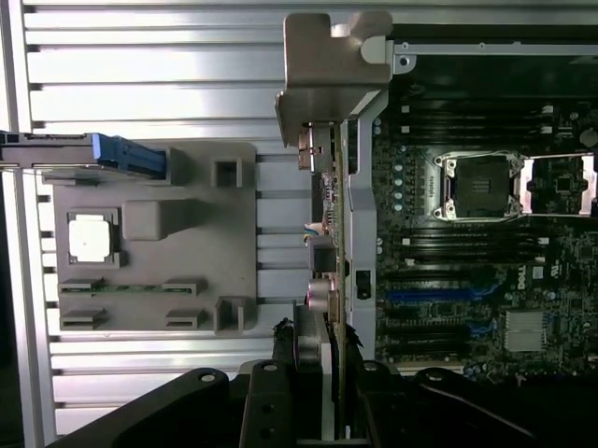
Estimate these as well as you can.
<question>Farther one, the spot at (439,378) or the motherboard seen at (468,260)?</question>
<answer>That would be the motherboard seen at (468,260).</answer>
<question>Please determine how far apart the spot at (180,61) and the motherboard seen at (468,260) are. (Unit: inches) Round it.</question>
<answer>approx 15 in</answer>
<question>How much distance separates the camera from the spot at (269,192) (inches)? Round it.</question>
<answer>16 in.</answer>
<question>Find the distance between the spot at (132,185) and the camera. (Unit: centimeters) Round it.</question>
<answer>Looks like 39 cm.</answer>
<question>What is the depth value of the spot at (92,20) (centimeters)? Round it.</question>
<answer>About 39 cm from the camera.</answer>
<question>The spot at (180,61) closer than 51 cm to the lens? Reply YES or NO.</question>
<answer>YES</answer>
